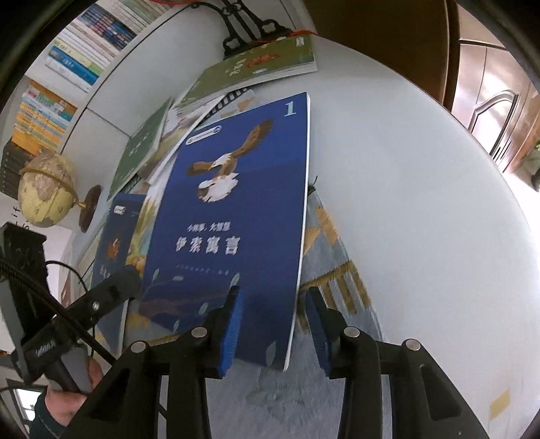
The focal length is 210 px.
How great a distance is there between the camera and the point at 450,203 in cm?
10.2

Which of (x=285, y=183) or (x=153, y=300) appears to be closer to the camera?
(x=285, y=183)

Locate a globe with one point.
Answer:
[47,192]

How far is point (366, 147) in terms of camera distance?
13.9cm

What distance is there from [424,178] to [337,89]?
0.424 feet

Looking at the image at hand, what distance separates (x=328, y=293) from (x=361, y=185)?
0.253 ft

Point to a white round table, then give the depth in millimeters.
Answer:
[422, 203], 111 millimeters

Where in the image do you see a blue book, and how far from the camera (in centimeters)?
(115, 243), 24.4 centimeters

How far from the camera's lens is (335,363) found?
6.4cm

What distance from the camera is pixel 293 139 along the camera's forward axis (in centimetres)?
15.1

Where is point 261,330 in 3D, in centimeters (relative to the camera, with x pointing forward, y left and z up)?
(12.5, 0.8, -5.9)

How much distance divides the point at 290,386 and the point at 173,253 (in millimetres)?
149

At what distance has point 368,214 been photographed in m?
0.126

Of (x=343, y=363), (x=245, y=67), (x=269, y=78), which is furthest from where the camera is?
(x=245, y=67)

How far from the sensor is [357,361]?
0.190ft

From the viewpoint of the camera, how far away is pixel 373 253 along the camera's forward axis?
11.9 cm

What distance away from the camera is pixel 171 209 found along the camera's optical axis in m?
0.196

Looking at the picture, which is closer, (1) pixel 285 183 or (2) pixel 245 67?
(1) pixel 285 183

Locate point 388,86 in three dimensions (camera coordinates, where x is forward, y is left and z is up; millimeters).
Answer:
(144, -118, 154)

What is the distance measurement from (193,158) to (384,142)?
18.9 cm
